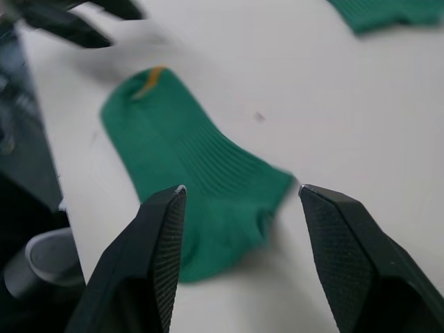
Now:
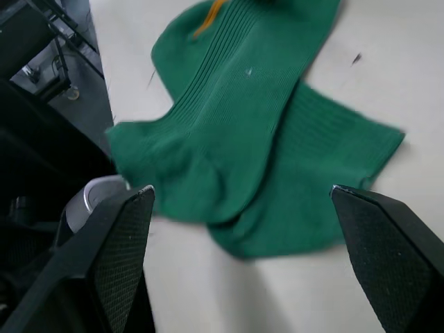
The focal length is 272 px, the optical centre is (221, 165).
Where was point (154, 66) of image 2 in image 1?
[100, 126]
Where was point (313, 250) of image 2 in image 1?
[237, 267]
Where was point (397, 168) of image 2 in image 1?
[291, 198]
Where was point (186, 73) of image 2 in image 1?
[130, 132]
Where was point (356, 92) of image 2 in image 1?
[261, 144]
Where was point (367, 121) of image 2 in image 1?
[268, 165]
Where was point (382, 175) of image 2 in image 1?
[282, 204]
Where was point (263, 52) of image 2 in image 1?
[192, 115]
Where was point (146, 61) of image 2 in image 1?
[93, 121]
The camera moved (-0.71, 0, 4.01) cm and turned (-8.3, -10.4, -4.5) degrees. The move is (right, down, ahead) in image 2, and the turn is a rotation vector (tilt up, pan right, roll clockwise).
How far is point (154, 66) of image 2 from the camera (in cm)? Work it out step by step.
Same point in image 1: (100, 126)
Lens distortion: small
With the camera's turn undone = (100, 126) rotated by (8.3, 10.4, 4.5) degrees = (157, 81)
Disparity in y = 81 - 66 = 15 px
Pixels from centre = 81 - 165 = -84 px
Depth = (focal length × move down - pixels from centre × move ahead) / disparity = (272 × 0 - (-84) × 4.01) / 15 = (0 - (-336.84)) / 15 = 336.84 / 15 = 22.5 cm
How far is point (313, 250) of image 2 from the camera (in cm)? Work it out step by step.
Same point in image 1: (237, 267)
Lens distortion: small
With the camera's turn undone = (237, 267) rotated by (8.3, 10.4, 4.5) degrees = (279, 229)
Disparity in x = 279 - 313 = -34 px
Pixels from centre = 279 - 221 = 58 px
Depth = (focal length × move right - pixels from centre × move ahead) / disparity = (272 × (-0.71) - 58 × 4.01) / (-34) = (-193.12 - 232.58) / (-34) = -425.7 / (-34) = 12.5 cm
